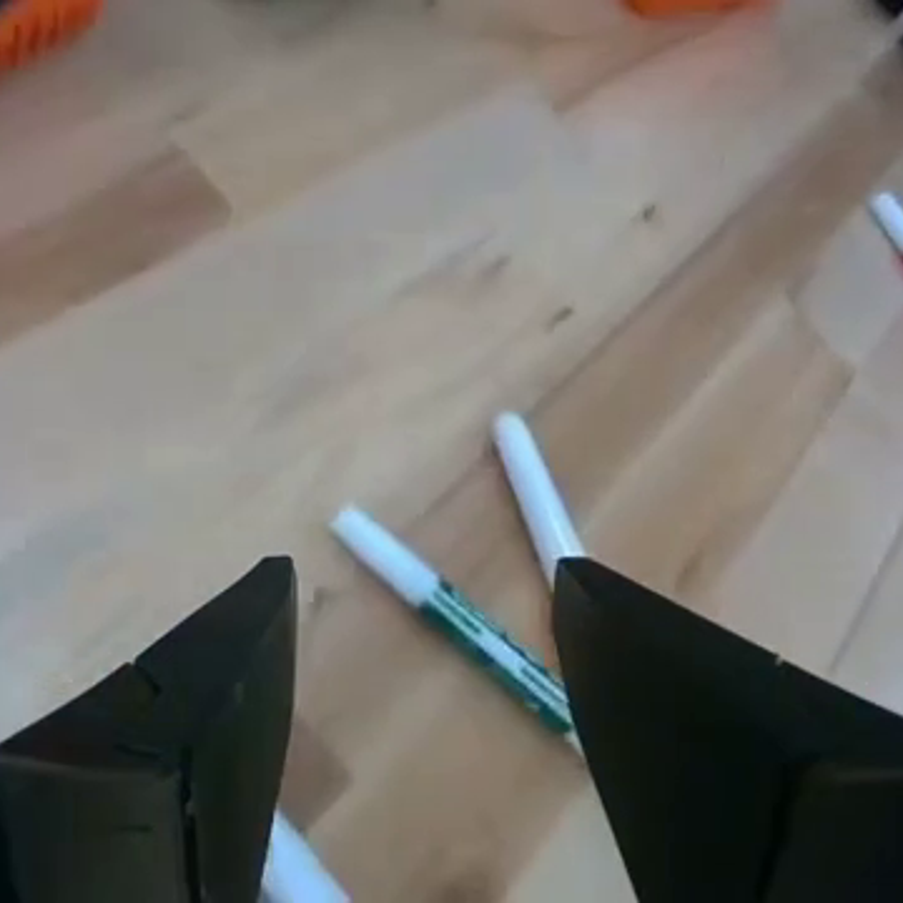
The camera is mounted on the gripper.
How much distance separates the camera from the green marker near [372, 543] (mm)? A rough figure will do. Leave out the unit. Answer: 202
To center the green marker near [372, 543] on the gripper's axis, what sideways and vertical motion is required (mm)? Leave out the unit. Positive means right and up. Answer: [-7, -33]
